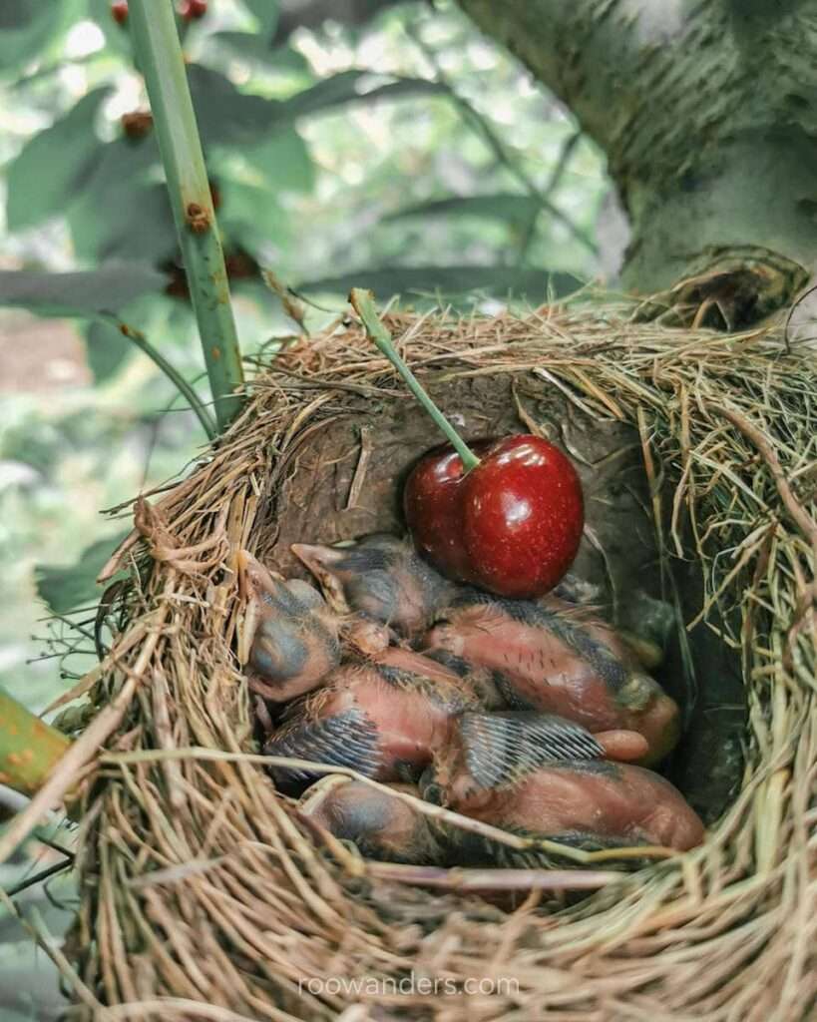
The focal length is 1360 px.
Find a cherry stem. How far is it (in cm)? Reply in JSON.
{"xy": [406, 373], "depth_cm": 20.0}
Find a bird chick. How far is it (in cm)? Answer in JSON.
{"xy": [575, 802], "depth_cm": 18.6}
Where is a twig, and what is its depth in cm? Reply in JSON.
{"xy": [495, 878], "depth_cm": 16.0}
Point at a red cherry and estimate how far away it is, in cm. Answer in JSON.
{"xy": [487, 496], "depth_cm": 20.8}
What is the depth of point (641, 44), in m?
0.236
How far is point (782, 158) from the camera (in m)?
0.229
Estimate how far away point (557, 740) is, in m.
0.195
